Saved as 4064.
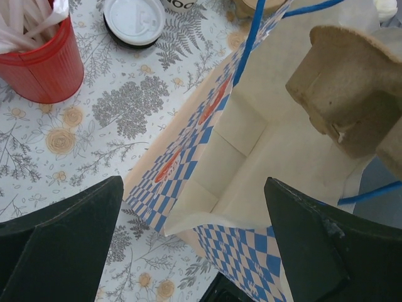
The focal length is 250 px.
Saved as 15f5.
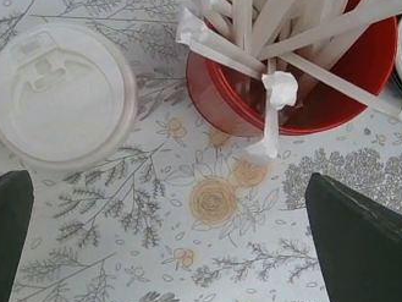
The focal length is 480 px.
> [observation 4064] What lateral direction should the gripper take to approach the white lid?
Left.
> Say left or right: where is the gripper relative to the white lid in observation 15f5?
Right.
